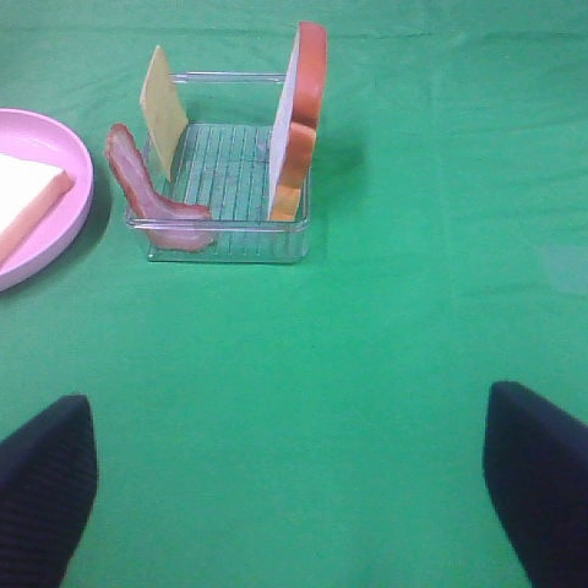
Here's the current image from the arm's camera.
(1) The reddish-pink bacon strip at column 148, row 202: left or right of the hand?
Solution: In this image, the reddish-pink bacon strip at column 148, row 202 sits on the gripper's left.
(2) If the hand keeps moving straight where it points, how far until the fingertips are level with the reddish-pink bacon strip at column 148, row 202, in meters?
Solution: Along the tool axis, the reddish-pink bacon strip at column 148, row 202 sits beyond the tool tip by 0.337 meters.
